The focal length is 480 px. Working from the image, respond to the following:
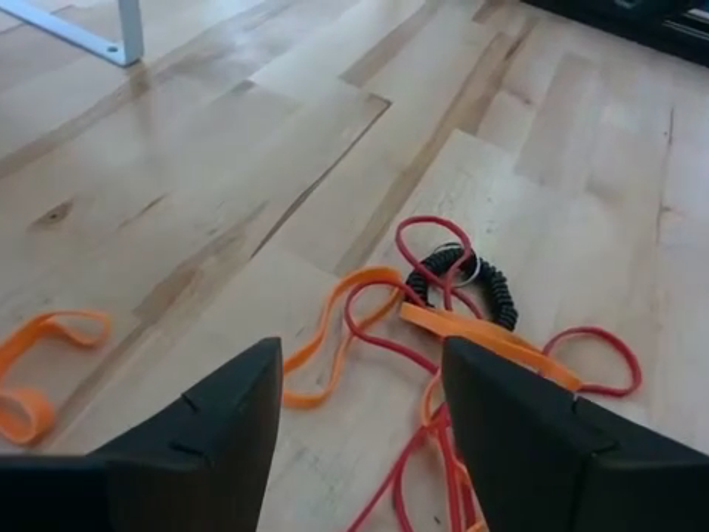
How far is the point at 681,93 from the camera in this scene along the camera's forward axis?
0.426 meters

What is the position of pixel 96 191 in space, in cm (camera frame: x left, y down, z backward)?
(12.3, -3.5, -21.9)

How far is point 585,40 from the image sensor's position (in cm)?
46.4

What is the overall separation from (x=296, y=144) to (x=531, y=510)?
23.4 cm

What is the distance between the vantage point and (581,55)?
438mm

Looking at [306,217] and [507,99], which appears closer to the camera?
[306,217]

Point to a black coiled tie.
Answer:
(480, 281)

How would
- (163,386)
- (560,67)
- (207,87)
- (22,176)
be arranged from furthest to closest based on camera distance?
(560,67) → (207,87) → (22,176) → (163,386)

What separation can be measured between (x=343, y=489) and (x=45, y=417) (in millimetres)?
101

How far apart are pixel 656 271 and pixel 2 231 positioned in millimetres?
319

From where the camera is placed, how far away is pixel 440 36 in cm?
40.8

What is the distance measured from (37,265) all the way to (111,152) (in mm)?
77

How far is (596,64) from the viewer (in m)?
0.432

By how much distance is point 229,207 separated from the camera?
0.752ft

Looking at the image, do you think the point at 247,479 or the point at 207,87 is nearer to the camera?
the point at 247,479

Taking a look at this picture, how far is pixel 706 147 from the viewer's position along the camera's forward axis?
369 mm

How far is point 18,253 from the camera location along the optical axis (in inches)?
7.40

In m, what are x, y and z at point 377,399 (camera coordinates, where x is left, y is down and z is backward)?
(-0.008, 0.050, -0.181)
